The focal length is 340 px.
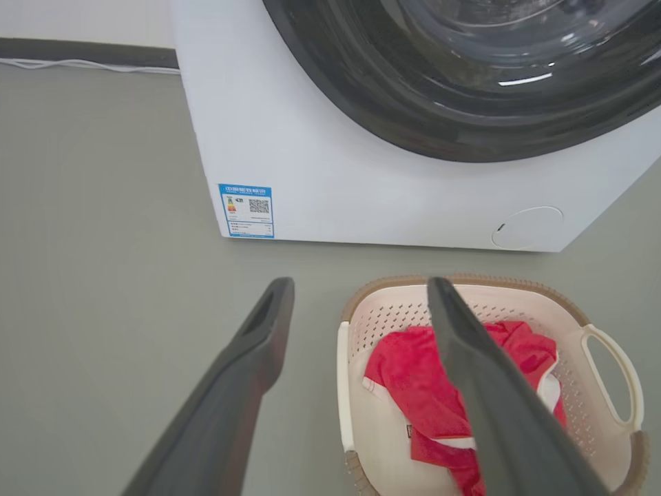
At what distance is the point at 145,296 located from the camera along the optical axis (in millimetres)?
529

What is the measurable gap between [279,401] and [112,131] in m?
0.685

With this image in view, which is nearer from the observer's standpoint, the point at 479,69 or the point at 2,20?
the point at 479,69

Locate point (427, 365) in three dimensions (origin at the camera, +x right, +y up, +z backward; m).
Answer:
(0.129, -0.156, -0.433)

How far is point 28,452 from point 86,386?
8.6 cm

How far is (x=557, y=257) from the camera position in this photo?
64.9 centimetres

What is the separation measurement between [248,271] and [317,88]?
0.310 meters

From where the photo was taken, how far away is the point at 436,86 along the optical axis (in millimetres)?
345

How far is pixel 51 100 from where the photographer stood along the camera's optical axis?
830 millimetres

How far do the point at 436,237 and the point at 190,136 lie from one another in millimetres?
580

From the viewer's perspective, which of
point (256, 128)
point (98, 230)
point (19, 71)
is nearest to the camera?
point (256, 128)

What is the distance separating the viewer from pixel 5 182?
654 millimetres

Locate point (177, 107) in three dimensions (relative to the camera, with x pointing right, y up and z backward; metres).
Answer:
(-0.363, 0.336, -0.863)

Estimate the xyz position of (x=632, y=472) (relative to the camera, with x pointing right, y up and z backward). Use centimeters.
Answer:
(28.8, -21.6, -27.6)

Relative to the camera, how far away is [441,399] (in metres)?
0.397

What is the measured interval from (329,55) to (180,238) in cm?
41.3

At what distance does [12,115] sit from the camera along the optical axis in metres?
0.782

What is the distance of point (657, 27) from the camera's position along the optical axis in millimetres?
295

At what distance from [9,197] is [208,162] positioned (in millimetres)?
446

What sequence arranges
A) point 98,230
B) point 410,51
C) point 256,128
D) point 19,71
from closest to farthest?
point 410,51
point 256,128
point 98,230
point 19,71

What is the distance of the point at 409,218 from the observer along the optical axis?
1.747 ft

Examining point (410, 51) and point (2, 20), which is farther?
point (2, 20)

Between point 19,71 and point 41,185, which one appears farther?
point 19,71
